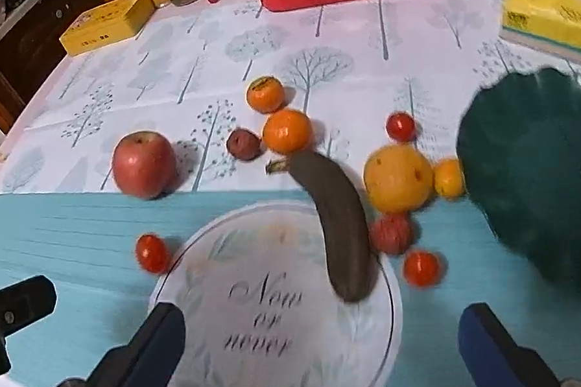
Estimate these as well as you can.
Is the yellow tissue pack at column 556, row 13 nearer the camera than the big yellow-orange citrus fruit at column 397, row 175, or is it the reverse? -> big yellow-orange citrus fruit
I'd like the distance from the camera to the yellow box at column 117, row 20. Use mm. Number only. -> 582
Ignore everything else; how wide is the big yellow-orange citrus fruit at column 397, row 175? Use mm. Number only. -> 52
